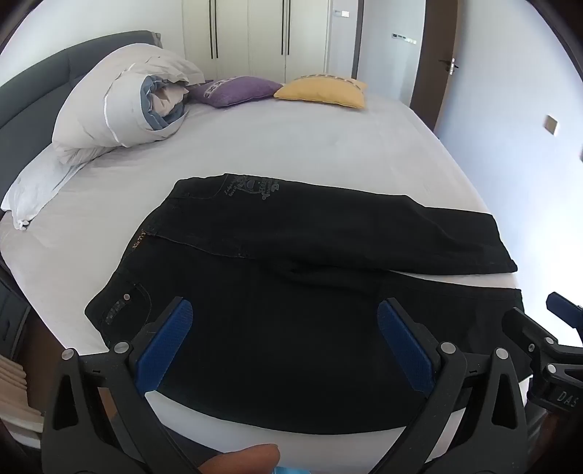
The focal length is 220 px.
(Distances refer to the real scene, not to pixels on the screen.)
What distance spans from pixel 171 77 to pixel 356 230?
96.8 cm

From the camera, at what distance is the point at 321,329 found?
295 millimetres

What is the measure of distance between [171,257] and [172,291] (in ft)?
0.228

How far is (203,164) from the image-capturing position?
0.638 metres

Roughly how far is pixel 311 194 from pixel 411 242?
226 millimetres

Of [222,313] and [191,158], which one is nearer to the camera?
[222,313]

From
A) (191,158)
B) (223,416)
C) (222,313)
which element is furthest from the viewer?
(191,158)

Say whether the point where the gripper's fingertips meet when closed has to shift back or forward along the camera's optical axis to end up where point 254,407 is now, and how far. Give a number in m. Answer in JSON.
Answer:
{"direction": "forward", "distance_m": 0.085}

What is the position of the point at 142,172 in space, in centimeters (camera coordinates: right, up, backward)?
(-50.6, 23.1, -63.6)

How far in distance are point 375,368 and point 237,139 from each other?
2.537 ft

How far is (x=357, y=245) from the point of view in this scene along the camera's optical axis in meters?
0.376

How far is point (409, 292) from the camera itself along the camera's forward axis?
325 mm

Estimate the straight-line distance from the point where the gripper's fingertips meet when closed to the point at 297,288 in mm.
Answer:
209

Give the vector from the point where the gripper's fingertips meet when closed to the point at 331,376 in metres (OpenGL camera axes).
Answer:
(0.054, -0.139, -0.116)

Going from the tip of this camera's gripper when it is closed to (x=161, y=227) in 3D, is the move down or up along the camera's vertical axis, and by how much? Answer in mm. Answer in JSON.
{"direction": "up", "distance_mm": 59}

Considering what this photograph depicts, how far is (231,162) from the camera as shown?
0.631 metres

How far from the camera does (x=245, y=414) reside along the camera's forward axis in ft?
0.684

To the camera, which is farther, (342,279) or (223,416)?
(342,279)

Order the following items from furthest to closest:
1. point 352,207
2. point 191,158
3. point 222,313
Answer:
point 191,158 > point 352,207 > point 222,313

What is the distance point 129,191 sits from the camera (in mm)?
571

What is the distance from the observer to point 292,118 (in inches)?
33.48

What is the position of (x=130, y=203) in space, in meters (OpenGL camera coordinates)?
(-0.458, 0.103, -0.531)

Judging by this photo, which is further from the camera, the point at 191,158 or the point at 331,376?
the point at 191,158

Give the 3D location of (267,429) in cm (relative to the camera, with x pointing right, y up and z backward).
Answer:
(-2.6, -23.3, -20.4)

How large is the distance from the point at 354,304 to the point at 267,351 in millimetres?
144

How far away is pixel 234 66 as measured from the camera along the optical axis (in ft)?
7.174

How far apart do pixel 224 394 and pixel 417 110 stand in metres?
3.392
